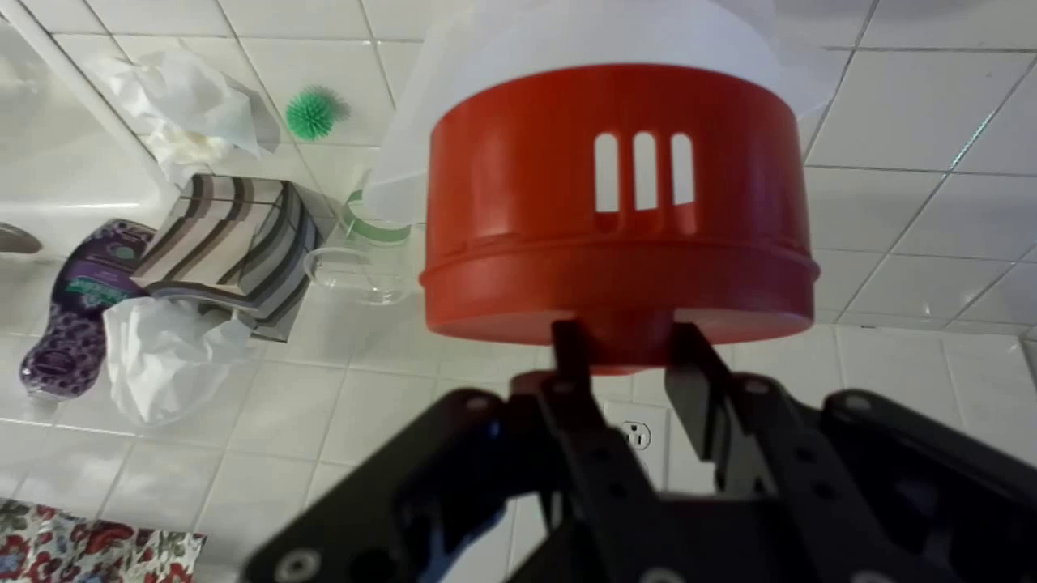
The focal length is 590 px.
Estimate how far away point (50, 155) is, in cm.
76.4
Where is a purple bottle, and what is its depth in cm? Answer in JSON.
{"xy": [82, 312], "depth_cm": 65.6}
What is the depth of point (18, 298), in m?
0.806
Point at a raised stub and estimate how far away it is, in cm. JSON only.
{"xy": [627, 355], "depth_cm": 15.0}
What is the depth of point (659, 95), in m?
0.140
